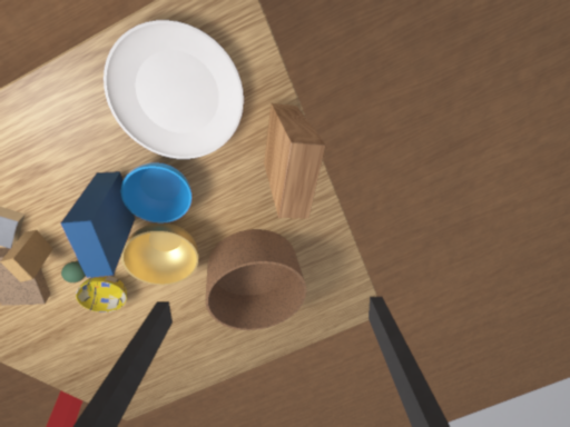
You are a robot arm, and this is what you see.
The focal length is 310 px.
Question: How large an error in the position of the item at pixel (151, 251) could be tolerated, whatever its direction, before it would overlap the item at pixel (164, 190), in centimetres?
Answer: 0.6

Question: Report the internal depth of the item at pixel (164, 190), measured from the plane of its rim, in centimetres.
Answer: 3.7

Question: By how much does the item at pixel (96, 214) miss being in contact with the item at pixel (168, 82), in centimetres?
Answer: 6.8

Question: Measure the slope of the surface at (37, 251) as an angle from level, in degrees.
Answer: 90

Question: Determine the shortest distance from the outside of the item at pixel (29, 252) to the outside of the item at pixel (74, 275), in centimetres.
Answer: 3.0

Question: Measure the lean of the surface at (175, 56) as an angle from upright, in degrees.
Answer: 89

